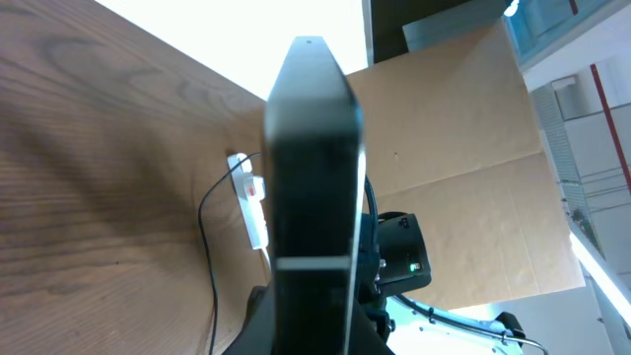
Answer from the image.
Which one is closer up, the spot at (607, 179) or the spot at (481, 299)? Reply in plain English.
Between the spot at (607, 179) and the spot at (481, 299), the one closer to the camera is the spot at (481, 299).
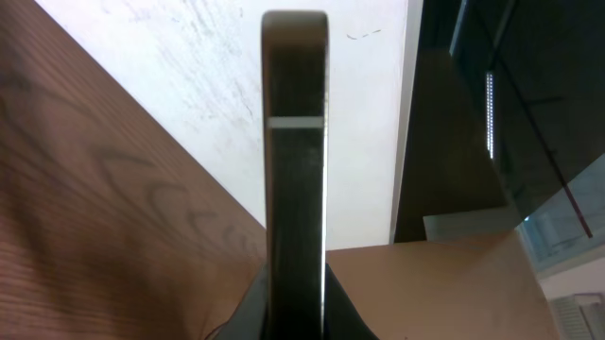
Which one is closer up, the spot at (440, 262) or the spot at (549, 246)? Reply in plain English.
Between the spot at (440, 262) and the spot at (549, 246), the one closer to the camera is the spot at (440, 262).
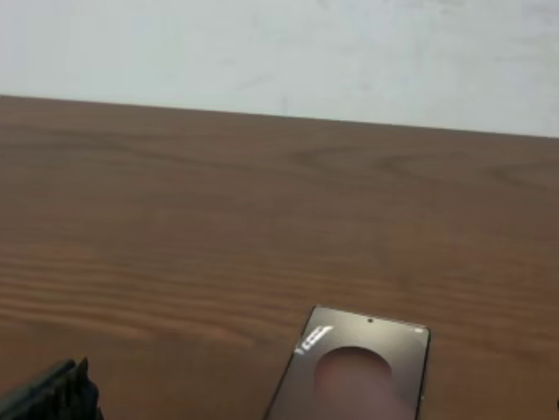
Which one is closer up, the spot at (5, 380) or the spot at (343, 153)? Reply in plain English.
Between the spot at (5, 380) and the spot at (343, 153), the one closer to the camera is the spot at (5, 380).
